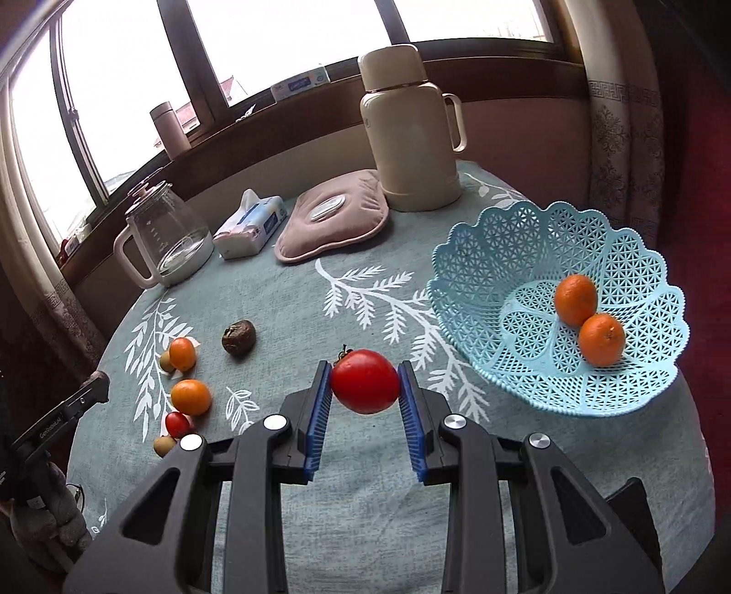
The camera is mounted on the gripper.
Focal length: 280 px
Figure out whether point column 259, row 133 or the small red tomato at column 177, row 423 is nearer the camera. the small red tomato at column 177, row 423
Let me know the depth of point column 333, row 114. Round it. 20 inches
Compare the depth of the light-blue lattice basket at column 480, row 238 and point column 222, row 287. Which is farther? point column 222, row 287
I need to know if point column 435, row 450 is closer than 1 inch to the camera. no
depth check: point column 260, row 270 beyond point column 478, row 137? no
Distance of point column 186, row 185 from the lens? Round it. 22 inches
